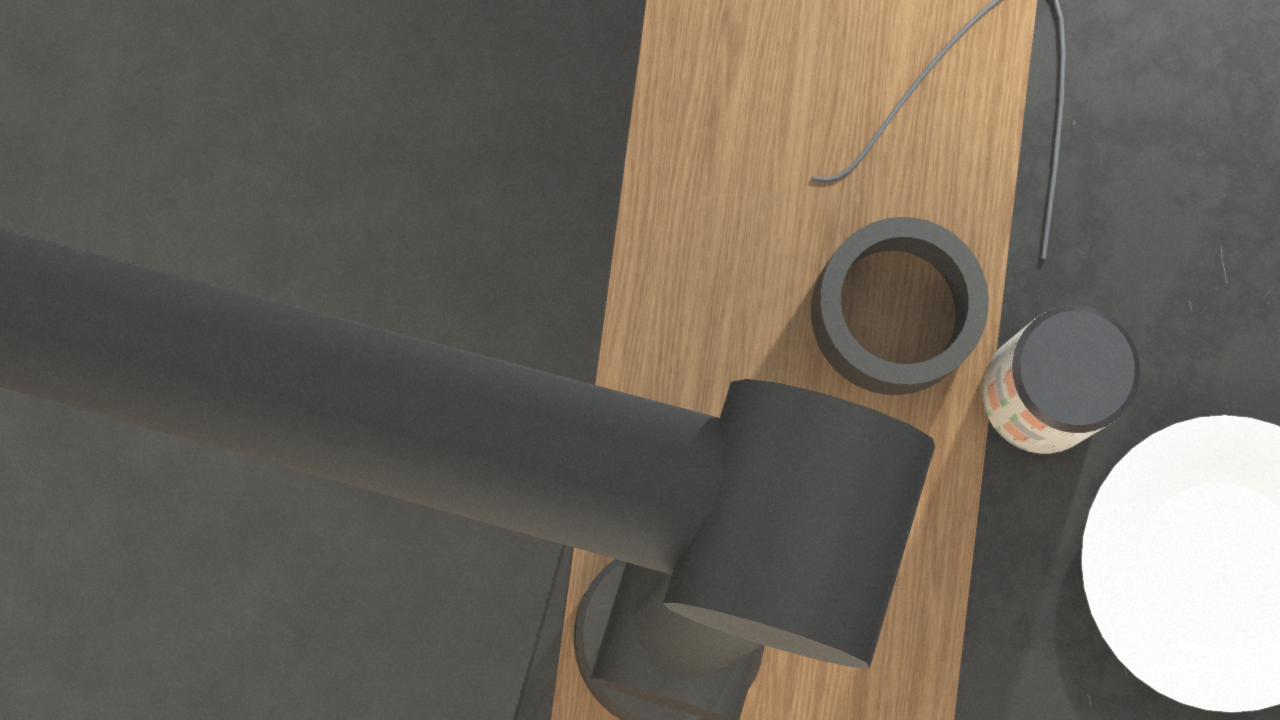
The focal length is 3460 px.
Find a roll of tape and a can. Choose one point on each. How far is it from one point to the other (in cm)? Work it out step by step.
Roll of tape: at (941, 258), depth ≈ 206.1 cm
Can: at (1061, 379), depth ≈ 197.4 cm
Offset across the image ≈ 9.4 cm
Depth offset = 206.1 − 197.4 = 8.7 cm
Total distance = √(offset across the image² + depth offset²) = √(9.4² + 8.7²) = 12.8 cm
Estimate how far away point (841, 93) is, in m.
2.102
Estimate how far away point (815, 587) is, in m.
1.311
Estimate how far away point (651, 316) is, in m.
2.074
